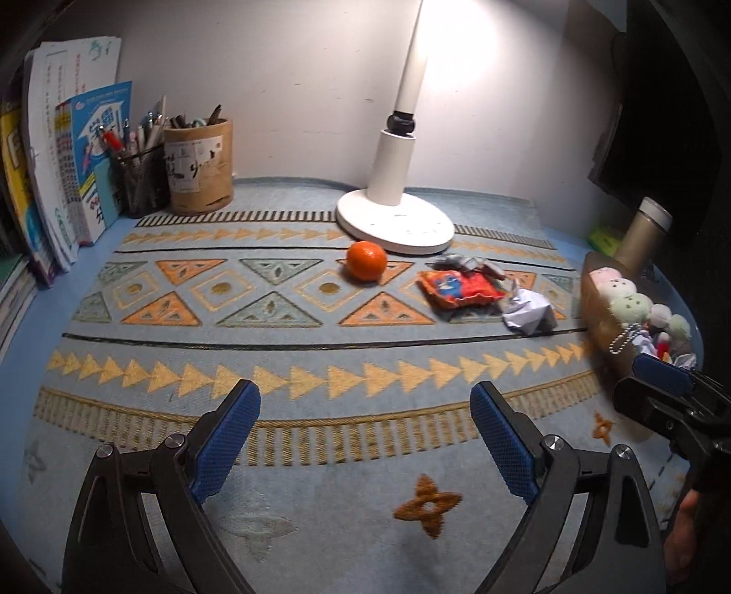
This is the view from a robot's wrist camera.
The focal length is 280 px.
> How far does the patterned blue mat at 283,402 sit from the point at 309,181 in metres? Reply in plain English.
The straight-line distance between the point at 309,181 and the patterned blue mat at 283,402 is 0.349 m.
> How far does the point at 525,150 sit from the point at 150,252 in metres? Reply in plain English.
The straight-line distance between the point at 150,252 and the point at 525,150 is 0.604 m.
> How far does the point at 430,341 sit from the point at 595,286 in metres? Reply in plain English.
The straight-line distance between the point at 595,286 and the point at 430,341 is 0.204 m.
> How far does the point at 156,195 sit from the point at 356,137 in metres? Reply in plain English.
The straight-line distance between the point at 356,137 and the point at 156,195 is 0.308 m.
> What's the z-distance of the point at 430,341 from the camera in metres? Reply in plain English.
The camera is separated from the point at 430,341 by 0.230 m.
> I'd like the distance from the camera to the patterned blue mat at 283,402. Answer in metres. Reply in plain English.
Along the camera's viewing axis, the patterned blue mat at 283,402 is 0.172 m out.
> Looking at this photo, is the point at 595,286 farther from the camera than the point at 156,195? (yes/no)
No.
